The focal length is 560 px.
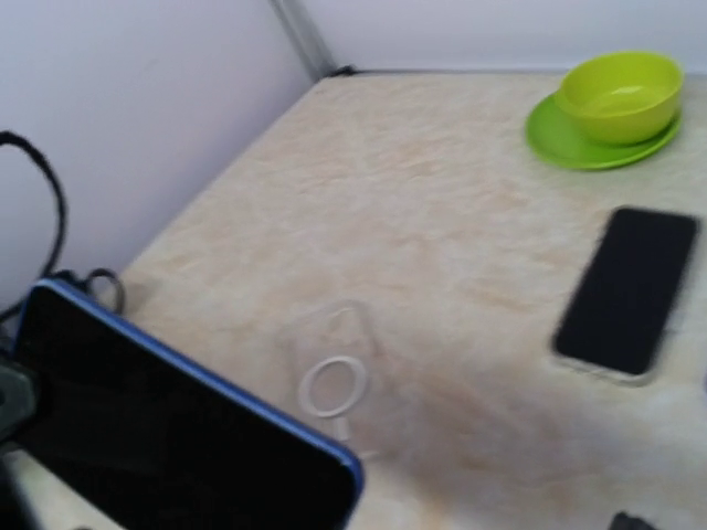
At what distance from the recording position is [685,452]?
0.933ft

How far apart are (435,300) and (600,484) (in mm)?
198

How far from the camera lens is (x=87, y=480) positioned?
0.613 feet

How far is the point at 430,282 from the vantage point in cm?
47.0

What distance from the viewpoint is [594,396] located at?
1.099ft

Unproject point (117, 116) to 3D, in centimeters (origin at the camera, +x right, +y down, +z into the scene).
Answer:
(-31.4, -20.3, 72.2)

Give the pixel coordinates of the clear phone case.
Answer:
(333, 370)

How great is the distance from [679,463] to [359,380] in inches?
9.16

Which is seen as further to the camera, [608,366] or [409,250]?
[409,250]

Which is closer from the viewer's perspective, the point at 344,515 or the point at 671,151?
the point at 344,515

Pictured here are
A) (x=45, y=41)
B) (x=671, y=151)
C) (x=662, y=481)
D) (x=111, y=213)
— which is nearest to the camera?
(x=662, y=481)

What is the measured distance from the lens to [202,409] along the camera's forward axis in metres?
0.17

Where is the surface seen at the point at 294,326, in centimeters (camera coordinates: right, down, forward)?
(-4.8, 5.5, 50.4)

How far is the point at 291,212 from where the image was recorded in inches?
25.32

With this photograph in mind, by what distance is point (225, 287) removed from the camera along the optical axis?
593 millimetres

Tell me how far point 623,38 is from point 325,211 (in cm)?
38.4

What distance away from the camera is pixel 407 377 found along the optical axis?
41.1cm

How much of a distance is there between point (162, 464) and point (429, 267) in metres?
0.34
